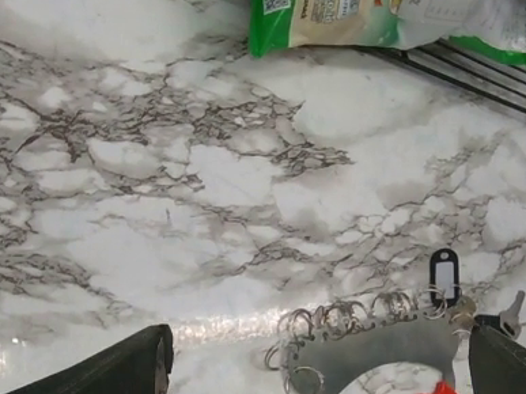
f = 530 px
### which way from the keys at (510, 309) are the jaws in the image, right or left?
Left.

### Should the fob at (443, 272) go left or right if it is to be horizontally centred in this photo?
Left.

